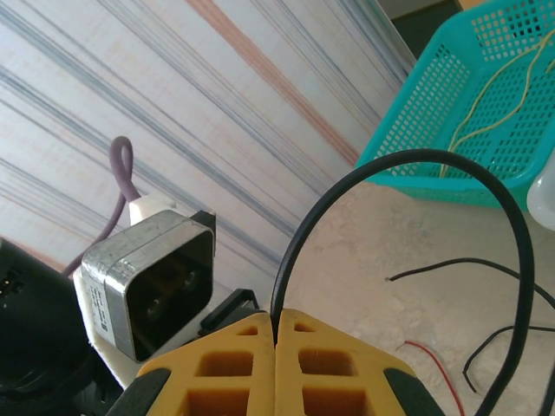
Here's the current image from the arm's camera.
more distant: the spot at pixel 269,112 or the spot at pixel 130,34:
The spot at pixel 269,112.
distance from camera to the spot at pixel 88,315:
13.1 cm.
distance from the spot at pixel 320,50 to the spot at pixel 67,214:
57.8 cm.
